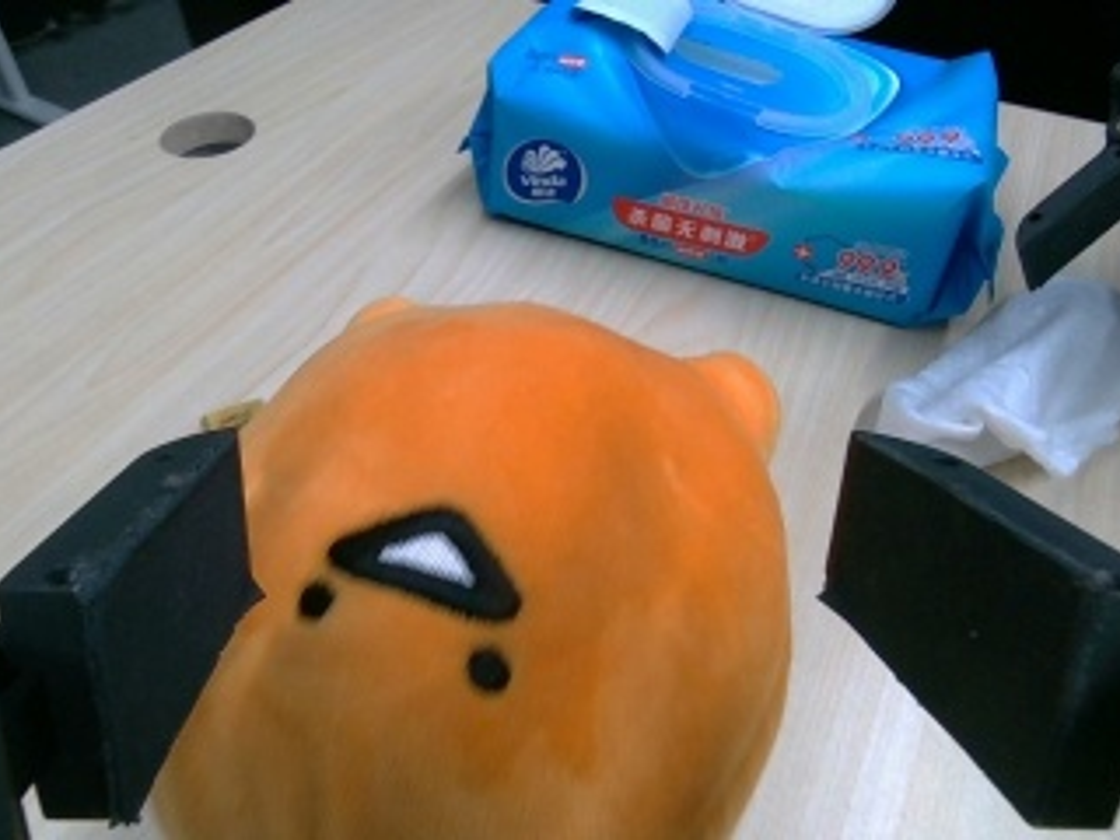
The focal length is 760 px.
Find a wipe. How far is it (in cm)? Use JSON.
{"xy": [1030, 390], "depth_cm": 23.3}
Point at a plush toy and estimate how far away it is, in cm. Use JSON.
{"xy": [502, 673], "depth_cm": 10.0}
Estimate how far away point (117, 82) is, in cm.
187.4
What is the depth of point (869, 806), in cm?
18.0
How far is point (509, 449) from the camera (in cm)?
11.3
